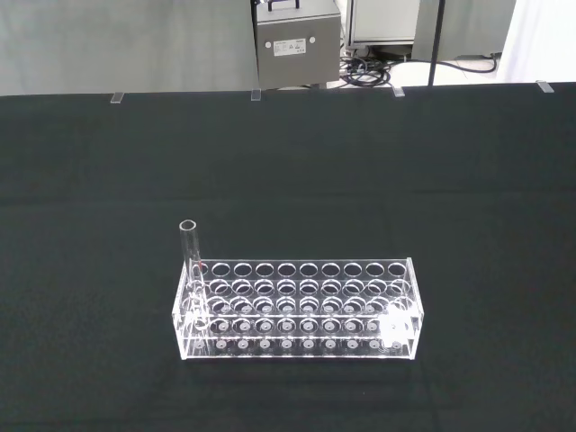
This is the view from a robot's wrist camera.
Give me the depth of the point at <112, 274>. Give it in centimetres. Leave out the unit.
69.3
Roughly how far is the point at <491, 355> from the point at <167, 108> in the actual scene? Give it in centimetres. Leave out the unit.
69.9
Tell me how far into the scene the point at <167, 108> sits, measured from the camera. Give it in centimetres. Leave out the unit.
101.0
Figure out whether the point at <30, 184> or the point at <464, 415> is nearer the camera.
point at <464, 415>
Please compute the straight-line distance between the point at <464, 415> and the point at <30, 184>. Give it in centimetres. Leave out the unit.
68.2
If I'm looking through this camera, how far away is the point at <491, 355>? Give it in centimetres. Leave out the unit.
59.6
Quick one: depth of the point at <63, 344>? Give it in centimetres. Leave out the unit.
61.4
